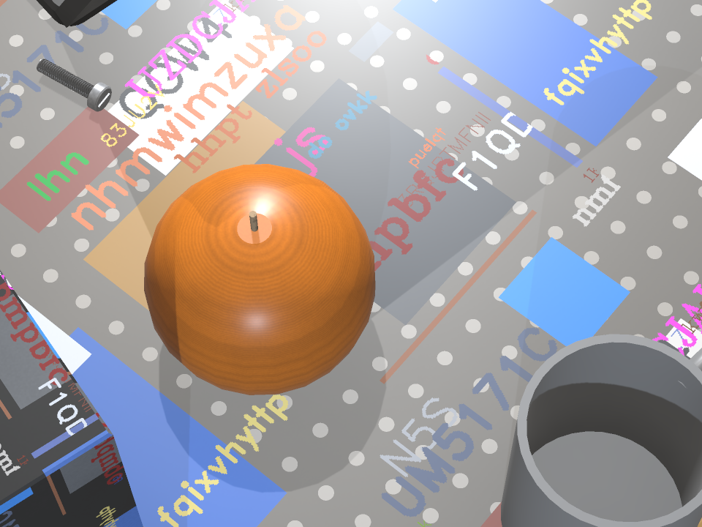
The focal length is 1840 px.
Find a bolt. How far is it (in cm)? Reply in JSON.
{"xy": [77, 85], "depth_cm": 74.1}
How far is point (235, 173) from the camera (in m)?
0.650
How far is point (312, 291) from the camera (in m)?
0.629
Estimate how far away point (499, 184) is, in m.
0.727
